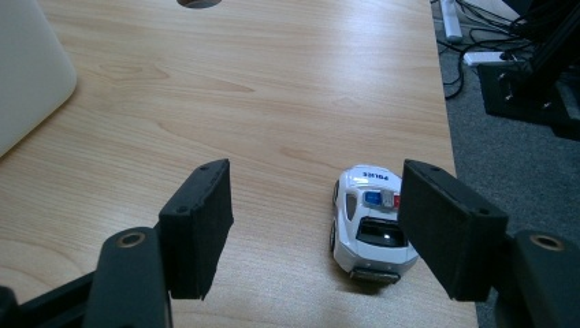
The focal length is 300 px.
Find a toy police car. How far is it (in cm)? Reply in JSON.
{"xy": [375, 254], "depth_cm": 13.4}
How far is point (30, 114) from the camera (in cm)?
19.4
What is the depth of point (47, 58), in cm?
19.3
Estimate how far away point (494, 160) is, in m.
1.012
